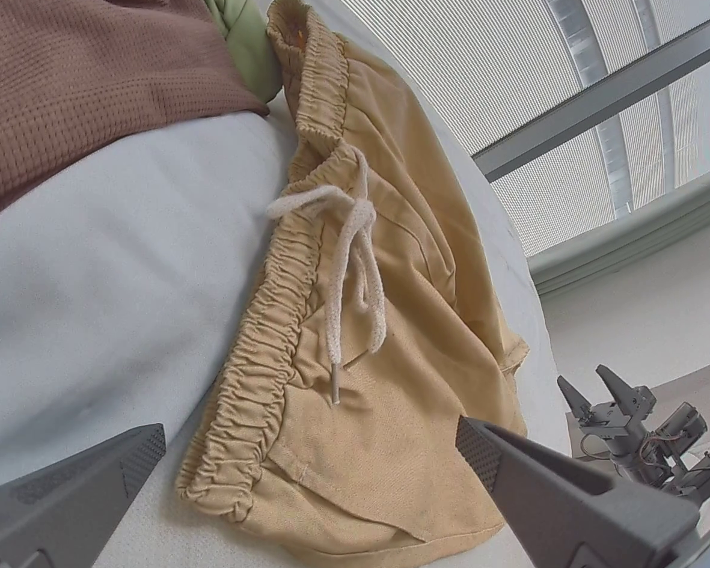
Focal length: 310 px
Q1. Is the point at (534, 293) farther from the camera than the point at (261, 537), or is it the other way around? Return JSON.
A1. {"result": "point at (534, 293)"}

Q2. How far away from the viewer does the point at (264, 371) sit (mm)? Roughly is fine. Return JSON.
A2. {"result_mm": 120}

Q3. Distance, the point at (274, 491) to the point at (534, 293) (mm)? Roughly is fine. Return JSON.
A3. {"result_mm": 1305}

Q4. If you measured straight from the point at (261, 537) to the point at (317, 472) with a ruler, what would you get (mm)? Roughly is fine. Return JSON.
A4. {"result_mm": 38}

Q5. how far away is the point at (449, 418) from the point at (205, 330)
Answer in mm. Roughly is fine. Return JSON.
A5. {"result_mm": 225}

